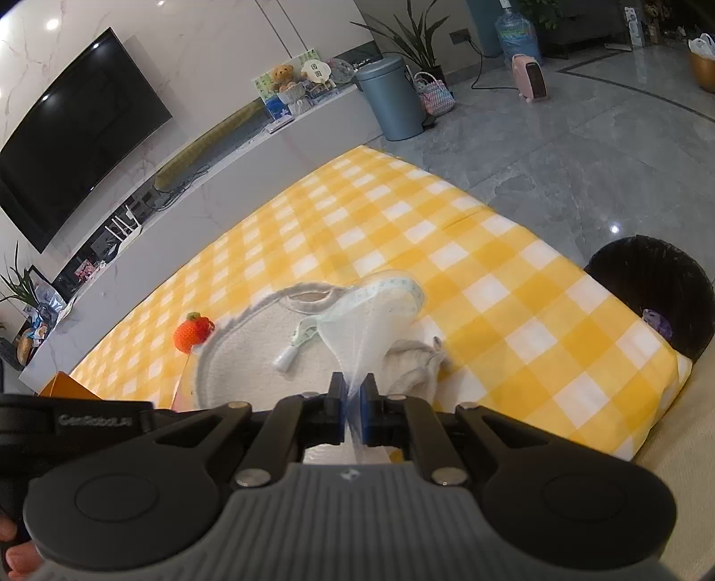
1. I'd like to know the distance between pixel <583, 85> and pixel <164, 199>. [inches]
Around 94.1 in, point to point.
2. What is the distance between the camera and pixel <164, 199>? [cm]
158.9 cm or so.
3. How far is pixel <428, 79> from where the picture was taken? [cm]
That's 143.3 cm.
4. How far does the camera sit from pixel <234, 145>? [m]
Depth: 1.605 m.
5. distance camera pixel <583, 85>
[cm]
Somewhere near 117.3 cm.
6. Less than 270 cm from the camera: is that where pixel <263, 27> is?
yes
